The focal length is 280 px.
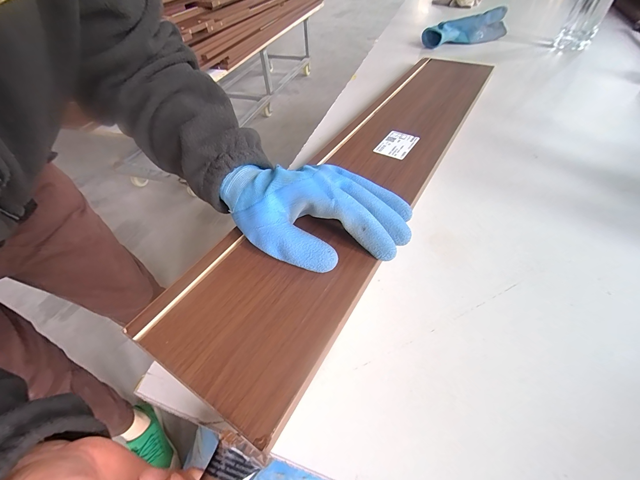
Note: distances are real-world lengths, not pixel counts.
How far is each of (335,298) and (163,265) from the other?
1427 millimetres

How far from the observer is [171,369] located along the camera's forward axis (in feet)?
0.620

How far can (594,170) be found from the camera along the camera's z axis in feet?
1.134

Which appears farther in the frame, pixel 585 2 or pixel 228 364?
pixel 585 2

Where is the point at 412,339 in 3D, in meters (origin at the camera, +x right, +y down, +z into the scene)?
(0.070, 0.076, 0.212)

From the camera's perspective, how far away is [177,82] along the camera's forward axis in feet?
0.906

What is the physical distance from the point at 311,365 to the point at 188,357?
0.087 metres

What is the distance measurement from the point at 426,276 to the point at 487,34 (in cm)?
78.0

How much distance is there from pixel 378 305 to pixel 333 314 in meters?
0.045

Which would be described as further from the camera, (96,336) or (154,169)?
(154,169)

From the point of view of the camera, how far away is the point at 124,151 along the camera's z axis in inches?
61.36

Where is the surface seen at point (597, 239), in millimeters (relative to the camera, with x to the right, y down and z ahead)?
(267, -1, 268)

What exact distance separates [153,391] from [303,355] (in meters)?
0.111

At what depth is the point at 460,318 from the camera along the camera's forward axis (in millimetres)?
222

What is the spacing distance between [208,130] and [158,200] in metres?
1.576

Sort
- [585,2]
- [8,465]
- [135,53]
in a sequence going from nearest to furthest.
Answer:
[8,465], [135,53], [585,2]

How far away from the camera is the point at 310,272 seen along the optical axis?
23.5 cm

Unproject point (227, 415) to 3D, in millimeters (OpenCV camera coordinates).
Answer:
(-56, 107, 169)

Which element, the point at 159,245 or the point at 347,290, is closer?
the point at 347,290

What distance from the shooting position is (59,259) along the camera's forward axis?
48.1 cm

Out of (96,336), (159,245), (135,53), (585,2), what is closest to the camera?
(135,53)

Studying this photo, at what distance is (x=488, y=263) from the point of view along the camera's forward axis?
0.832 ft

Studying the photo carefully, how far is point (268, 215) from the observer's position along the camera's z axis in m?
0.229
